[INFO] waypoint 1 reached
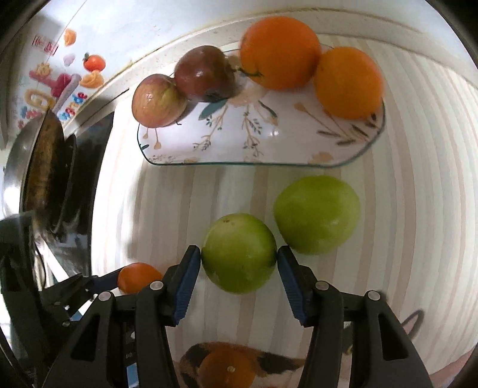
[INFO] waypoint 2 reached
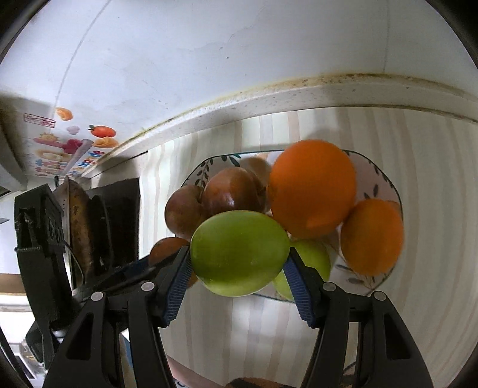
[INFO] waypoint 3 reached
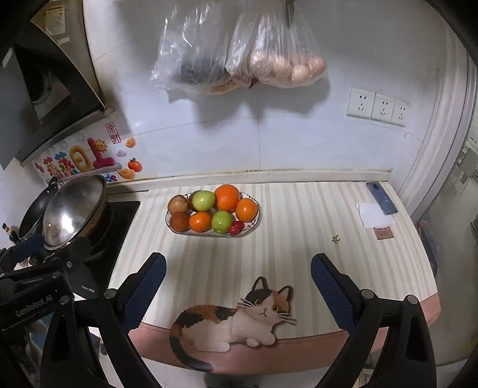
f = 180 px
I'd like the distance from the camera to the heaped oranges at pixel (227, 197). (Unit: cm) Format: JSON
{"value_cm": 47.2}

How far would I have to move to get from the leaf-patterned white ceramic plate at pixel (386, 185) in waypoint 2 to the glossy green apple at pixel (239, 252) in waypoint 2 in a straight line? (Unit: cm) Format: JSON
{"value_cm": 14.4}

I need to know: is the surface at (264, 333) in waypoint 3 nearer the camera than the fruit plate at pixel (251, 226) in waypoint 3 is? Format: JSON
{"value": true}

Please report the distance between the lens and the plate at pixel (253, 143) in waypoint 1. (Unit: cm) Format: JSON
{"value_cm": 15.4}

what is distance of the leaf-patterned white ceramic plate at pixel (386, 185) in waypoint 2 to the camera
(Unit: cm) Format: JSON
{"value_cm": 12.6}

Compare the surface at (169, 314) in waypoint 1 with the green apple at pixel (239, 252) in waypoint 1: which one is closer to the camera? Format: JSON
{"value": "surface at (169, 314) in waypoint 1"}

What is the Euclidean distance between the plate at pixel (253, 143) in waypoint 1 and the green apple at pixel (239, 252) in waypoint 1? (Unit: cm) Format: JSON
{"value_cm": 9.5}

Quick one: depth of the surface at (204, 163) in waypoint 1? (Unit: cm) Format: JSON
{"value_cm": 15.9}

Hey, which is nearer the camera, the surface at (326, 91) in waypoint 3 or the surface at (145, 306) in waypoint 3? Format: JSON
{"value": "surface at (145, 306) in waypoint 3"}

